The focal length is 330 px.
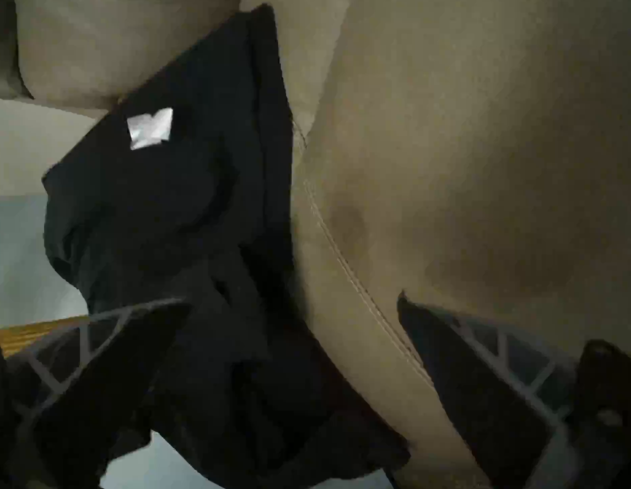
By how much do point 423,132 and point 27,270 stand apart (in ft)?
4.793

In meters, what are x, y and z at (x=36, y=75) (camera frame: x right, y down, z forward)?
(-0.455, -0.272, 0.424)

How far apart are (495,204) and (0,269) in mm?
1539

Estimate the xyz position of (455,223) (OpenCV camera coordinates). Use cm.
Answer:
(5.4, -0.8, 12.6)

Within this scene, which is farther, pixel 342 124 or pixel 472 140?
pixel 342 124

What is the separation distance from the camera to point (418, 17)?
0.113 m

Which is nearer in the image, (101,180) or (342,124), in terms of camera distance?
(342,124)

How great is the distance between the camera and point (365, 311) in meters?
0.188

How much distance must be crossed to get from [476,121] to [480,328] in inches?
2.63

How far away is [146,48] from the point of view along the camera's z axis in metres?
0.393

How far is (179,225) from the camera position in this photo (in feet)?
0.718

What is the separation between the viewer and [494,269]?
0.391 ft

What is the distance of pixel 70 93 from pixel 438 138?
605 millimetres

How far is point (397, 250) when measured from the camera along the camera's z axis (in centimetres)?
15.6

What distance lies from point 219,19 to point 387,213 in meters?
0.407

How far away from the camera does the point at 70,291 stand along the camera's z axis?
42.30 inches

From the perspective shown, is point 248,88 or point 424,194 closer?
point 424,194

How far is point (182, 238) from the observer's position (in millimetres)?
223

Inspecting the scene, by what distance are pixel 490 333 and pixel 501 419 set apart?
2.2 centimetres

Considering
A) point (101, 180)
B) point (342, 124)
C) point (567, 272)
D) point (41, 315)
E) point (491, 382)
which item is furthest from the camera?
point (41, 315)

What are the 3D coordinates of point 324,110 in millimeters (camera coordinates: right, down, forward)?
(6, -80, 191)

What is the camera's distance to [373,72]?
14.1cm

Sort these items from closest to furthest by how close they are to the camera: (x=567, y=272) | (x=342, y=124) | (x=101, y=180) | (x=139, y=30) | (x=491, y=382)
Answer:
1. (x=491, y=382)
2. (x=567, y=272)
3. (x=342, y=124)
4. (x=101, y=180)
5. (x=139, y=30)
